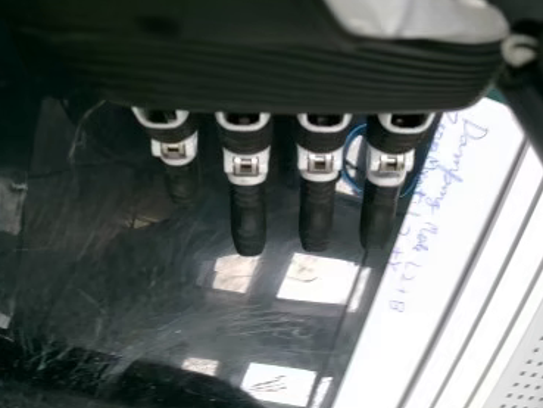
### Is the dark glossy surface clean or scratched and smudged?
Scratched and smudged

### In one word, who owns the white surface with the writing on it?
Unknown

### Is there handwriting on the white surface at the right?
Yes, there is handwriting on it.

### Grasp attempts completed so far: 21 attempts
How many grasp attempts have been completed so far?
21 attempts

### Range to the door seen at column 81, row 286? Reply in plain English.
I'd estimate 21.7 cm.

